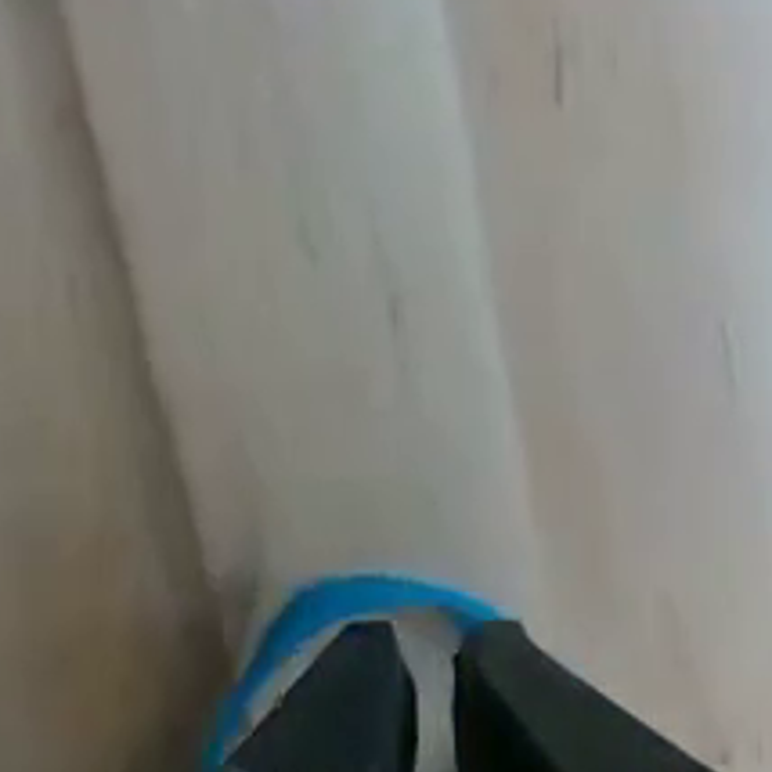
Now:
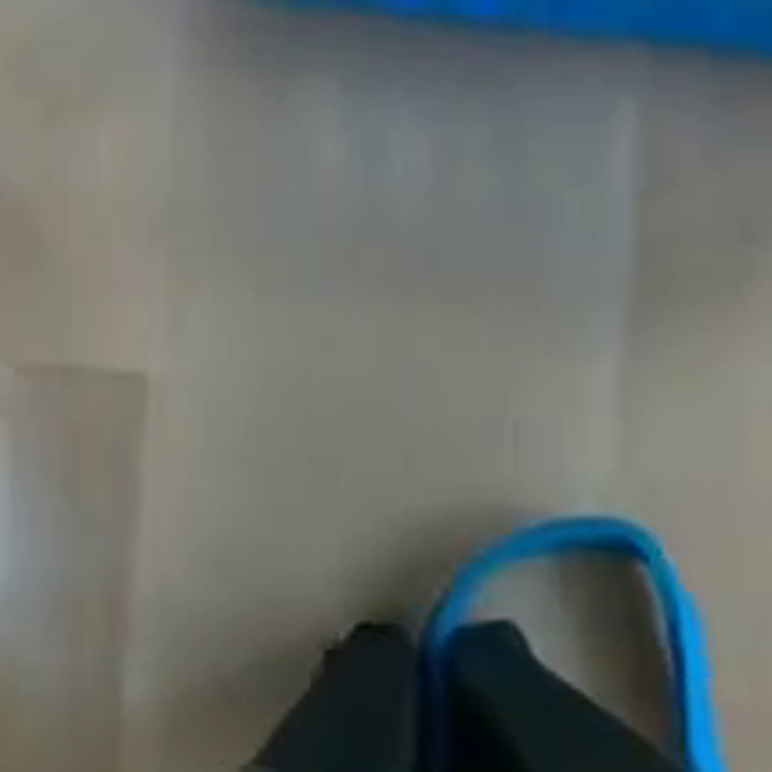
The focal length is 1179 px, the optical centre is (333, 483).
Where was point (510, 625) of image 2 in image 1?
on the gripper
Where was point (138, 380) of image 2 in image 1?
out of view
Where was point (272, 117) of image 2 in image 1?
out of view
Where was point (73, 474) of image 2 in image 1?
out of view
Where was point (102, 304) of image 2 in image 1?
out of view
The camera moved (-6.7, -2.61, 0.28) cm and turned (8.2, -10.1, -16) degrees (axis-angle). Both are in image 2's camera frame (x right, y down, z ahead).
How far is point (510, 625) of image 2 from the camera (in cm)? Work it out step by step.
Match in image 1: it moves with the camera, so can't triangulate
Estimated depth ≈ 10.3 cm
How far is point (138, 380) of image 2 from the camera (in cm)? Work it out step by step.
Match in image 1: out of view, so can't triangulate
Estimated depth ≈ 10.4 cm
